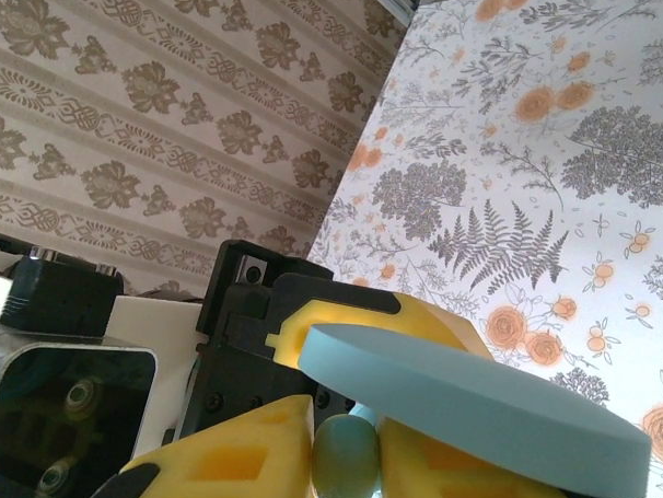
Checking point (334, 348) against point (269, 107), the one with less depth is point (334, 348).
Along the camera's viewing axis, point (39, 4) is 48.9 cm out.
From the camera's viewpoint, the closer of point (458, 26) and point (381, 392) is point (381, 392).
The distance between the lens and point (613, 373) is 32.6 cm.
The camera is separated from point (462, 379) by 6.4 cm.
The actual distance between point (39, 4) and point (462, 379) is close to 62.7 cm.
